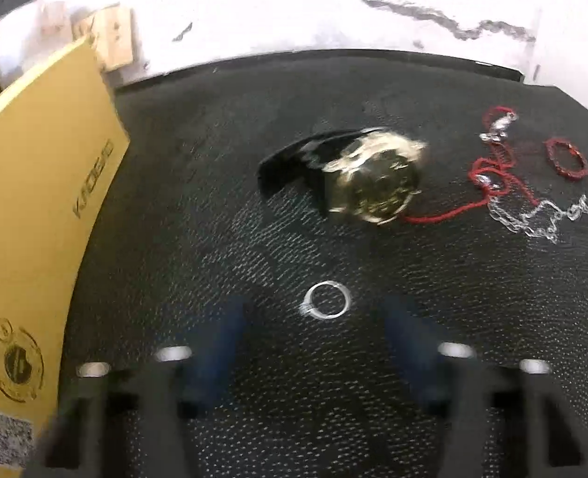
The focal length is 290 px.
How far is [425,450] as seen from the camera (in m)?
0.081

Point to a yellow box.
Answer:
[16, 226]

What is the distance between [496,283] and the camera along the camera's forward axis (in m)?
0.118

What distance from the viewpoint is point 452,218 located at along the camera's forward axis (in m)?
0.143

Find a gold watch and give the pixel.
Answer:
(373, 181)

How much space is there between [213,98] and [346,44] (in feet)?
4.240

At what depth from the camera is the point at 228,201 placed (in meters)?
0.164

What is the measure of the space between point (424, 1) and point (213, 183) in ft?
5.013

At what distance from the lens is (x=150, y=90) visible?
11.41 inches

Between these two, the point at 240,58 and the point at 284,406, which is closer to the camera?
the point at 284,406

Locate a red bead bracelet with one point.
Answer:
[567, 158]

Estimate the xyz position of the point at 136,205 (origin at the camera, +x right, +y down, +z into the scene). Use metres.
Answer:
(-0.105, -0.021, 0.170)

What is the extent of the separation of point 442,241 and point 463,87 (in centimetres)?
22.7

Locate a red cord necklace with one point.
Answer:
[494, 165]

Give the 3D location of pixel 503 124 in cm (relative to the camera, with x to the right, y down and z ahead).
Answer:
(16.6, -9.0, 16.9)

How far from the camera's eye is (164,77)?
4.121 ft

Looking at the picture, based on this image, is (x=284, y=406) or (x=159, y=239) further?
(x=159, y=239)

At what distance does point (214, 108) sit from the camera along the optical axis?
233mm

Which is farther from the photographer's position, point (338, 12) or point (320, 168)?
point (338, 12)

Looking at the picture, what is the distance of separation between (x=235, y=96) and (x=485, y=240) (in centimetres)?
23.9

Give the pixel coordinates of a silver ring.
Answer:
[327, 300]

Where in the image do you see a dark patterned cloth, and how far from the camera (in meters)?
[263, 226], 0.151 meters

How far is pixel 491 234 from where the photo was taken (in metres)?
0.135
